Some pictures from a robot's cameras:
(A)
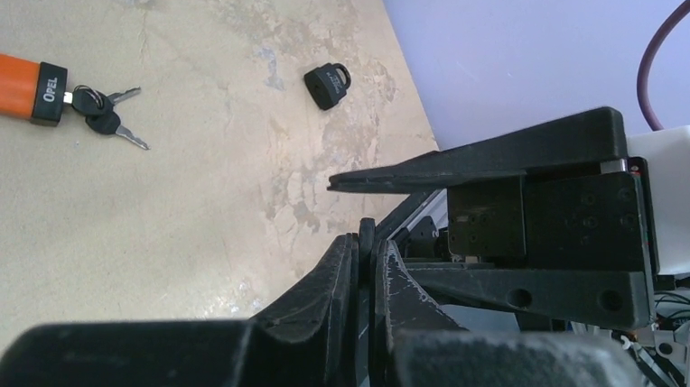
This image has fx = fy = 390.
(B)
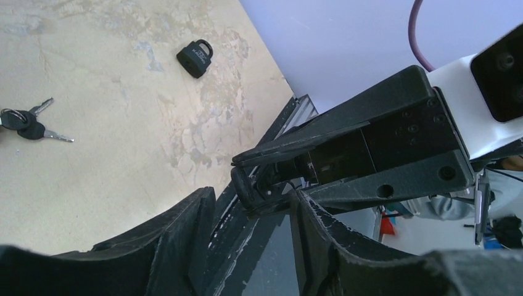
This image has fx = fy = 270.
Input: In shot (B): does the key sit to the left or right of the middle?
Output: left
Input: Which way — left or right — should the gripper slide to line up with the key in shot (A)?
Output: left
